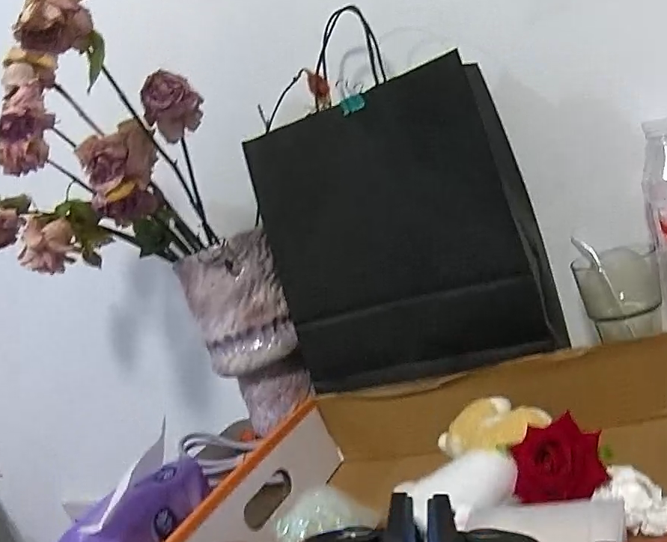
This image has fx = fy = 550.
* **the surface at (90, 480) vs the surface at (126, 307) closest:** The surface at (126, 307).
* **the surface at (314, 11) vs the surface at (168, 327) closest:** The surface at (314, 11).
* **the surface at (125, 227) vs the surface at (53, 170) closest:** The surface at (125, 227).
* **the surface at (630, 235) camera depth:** 51.4 centimetres.
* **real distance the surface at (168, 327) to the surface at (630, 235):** 67.0 centimetres.
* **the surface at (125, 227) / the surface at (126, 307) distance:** 30.5 centimetres.
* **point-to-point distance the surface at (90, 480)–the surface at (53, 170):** 68.8 centimetres.
